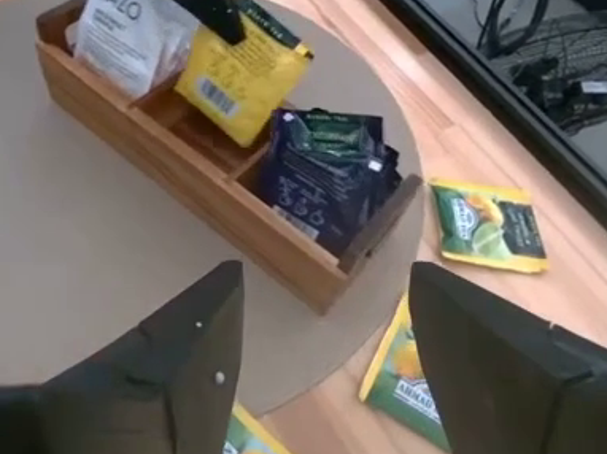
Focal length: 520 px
Horizontal move in the image needed to bring the yellow tea packet near (x=237, y=80) to the white packet near (x=135, y=27): left.
Compared with the wooden tray near (x=153, y=127), the jaws are further to the right in the image.
The wooden tray near (x=153, y=127) is the target; the vertical direction the white packet near (x=135, y=27) needs to travel in the image is down.
